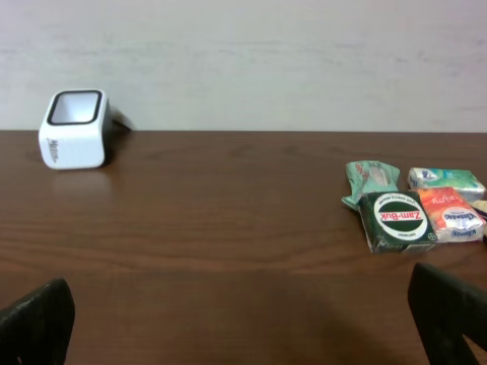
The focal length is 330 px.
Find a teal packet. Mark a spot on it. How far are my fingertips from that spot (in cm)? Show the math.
Where the fingertips would meet: pixel (231, 302), depth: about 9.5 cm
Teal packet: pixel (371, 175), depth: about 41.8 cm
Forward = object depth - fingertip depth = 41.8 - 9.5 = 32.3 cm
Right of the fingertips: about 17.7 cm
Down from the fingertips: about -4.2 cm
Straight-line distance = sqrt(forward^2 + right^2 + down^2) = sqrt(32.3^2 + 17.7^2 + (-4.2)^2) = 37.1 cm
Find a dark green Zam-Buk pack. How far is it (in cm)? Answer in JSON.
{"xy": [399, 229], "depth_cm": 33.5}
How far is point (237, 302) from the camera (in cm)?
29.2
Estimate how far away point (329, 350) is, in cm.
25.4
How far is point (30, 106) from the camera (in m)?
0.591
